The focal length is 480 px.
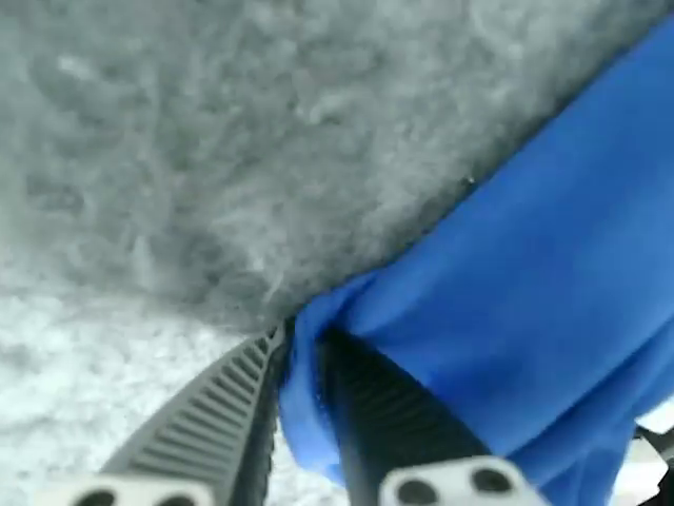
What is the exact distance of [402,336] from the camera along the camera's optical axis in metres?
0.123

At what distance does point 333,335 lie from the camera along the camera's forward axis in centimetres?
12.1

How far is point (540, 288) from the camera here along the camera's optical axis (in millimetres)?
121

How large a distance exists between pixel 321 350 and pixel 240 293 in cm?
2.5

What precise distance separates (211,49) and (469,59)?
5.2 cm

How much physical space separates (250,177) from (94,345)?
0.058 metres

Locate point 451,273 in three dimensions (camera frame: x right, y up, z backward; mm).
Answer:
(31, -6, -120)

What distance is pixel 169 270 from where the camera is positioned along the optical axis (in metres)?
0.111

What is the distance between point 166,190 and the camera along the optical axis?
0.099m

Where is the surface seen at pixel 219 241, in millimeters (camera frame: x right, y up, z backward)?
(-25, 2, -110)

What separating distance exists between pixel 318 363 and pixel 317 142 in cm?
5.4

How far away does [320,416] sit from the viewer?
0.398 ft

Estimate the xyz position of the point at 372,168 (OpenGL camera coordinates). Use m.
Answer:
(0.011, 0.019, -0.110)

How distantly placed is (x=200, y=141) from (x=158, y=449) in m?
0.057

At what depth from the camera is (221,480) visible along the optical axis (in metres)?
0.077

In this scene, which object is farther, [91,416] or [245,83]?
[91,416]

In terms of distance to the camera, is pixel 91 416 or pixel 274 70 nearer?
pixel 274 70

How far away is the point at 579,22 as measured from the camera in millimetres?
102

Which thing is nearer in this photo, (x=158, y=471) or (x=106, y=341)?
(x=158, y=471)

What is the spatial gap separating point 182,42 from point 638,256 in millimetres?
117

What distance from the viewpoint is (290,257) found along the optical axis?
12.0cm
